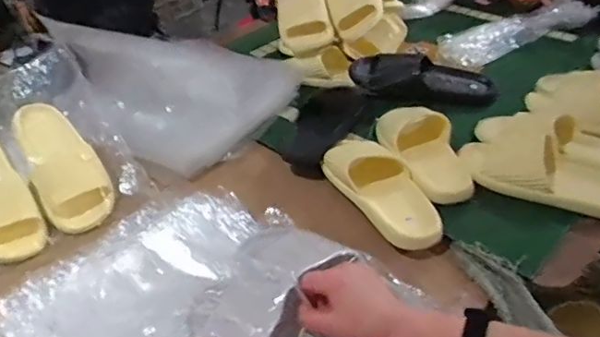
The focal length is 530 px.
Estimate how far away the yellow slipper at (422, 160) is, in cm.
86.5
